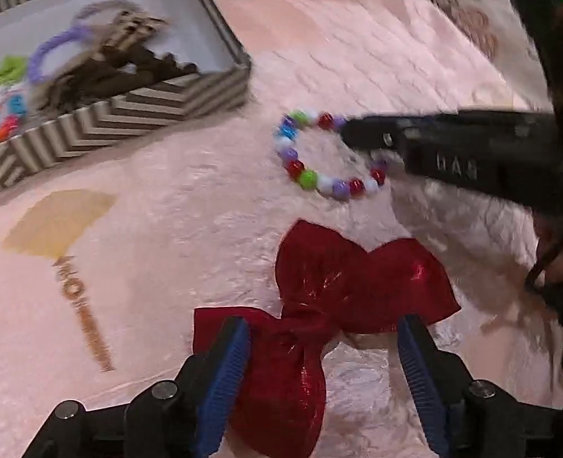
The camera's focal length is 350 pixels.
The spot at pixel x=186, y=116 and the spot at pixel x=176, y=281: which one is nearer to the camera? Tell me briefly.
=> Should be the spot at pixel x=176, y=281.
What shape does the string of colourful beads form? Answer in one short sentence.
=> The beads form a ring.
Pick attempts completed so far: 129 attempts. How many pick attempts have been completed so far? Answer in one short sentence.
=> So far, 129 pick attempts have been completed.
Depth-wise, the spot at pixel x=94, y=214 or the glossy red bow seen at x=325, y=294: which comes first? Tell me briefly.
=> The glossy red bow seen at x=325, y=294 sits closer.
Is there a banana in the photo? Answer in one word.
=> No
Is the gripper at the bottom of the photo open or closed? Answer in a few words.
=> It is open.
